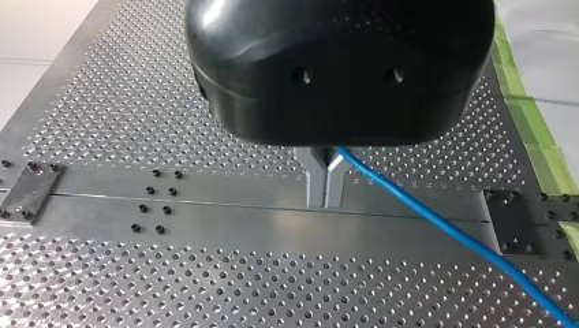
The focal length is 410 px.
Need to know if pixel (185, 278) is further from the camera than pixel (148, 97). Yes or no?
=> No
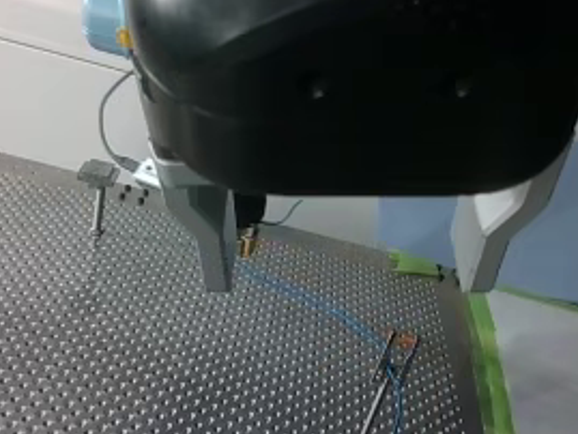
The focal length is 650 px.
Need to know if pixel (196, 377) is further from the camera than pixel (566, 344). Yes or no?
=> No
